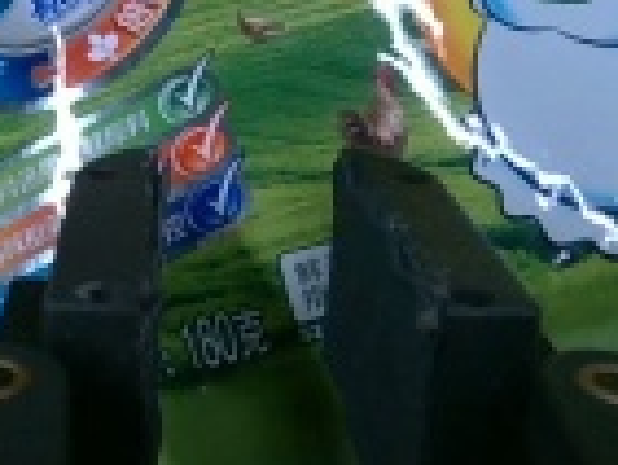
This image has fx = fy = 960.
The distance between the lens and the point at (94,357) is 6.8 centimeters.
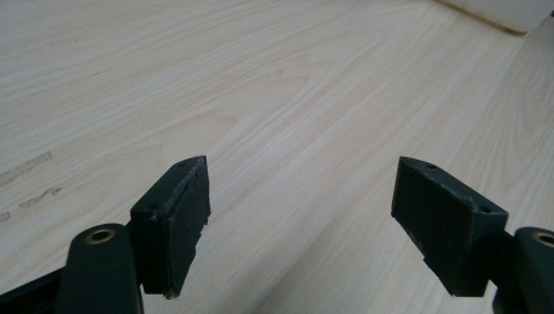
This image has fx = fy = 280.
The distance between the lens and the point at (417,157) is 20.3 centimeters.
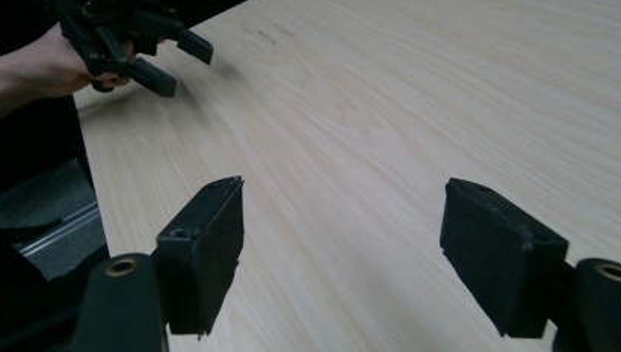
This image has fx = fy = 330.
The distance between the lens and the point at (372,94) is 33.4 centimeters.
